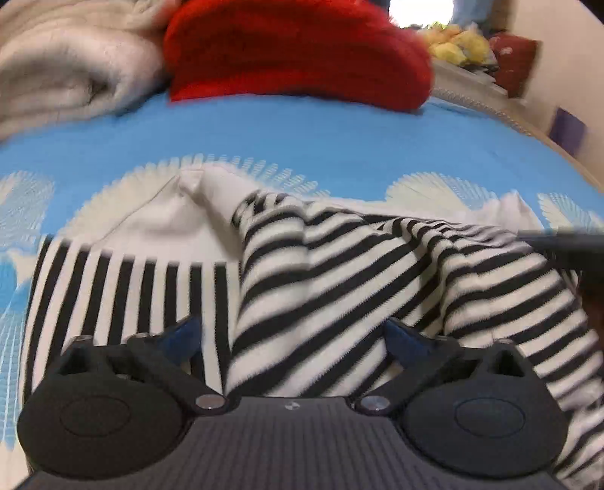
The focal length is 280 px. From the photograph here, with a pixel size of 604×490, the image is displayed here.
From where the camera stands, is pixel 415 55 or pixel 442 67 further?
pixel 442 67

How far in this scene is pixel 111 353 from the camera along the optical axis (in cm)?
7.8

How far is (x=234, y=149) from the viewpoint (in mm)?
343

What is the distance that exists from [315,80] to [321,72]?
21 millimetres

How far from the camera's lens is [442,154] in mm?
416

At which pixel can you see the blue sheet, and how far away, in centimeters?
[302,140], 37.8 centimeters

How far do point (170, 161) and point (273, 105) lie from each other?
0.26 meters

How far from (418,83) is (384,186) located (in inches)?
13.86

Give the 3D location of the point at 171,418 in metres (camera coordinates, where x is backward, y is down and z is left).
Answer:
(-0.050, 0.037, 0.027)

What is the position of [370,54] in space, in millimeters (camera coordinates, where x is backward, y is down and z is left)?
(-412, -366, -139)

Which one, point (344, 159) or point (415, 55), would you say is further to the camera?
point (415, 55)

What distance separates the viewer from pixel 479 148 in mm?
478

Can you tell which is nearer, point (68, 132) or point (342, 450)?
point (342, 450)

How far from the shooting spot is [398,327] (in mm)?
121

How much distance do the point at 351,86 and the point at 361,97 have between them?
0.04m

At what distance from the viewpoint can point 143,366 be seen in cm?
7.1

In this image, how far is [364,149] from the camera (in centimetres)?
37.7

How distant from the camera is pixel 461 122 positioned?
0.61 meters

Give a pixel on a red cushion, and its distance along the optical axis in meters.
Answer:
(295,49), 0.400 meters
